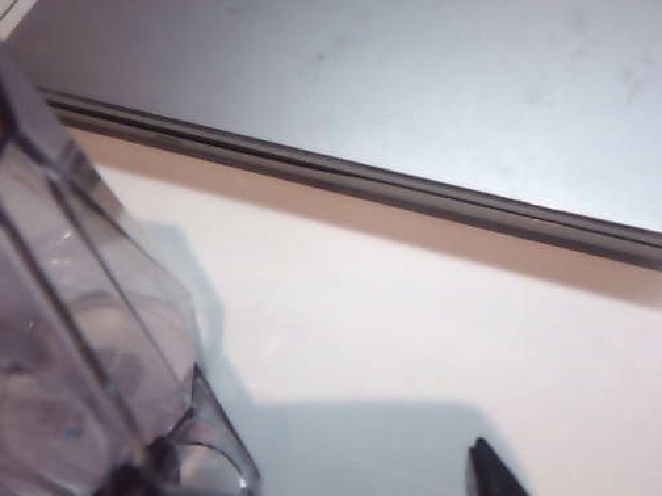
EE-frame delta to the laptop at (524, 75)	Right 4.9 cm, up 2.8 cm, forward 11.3 cm.
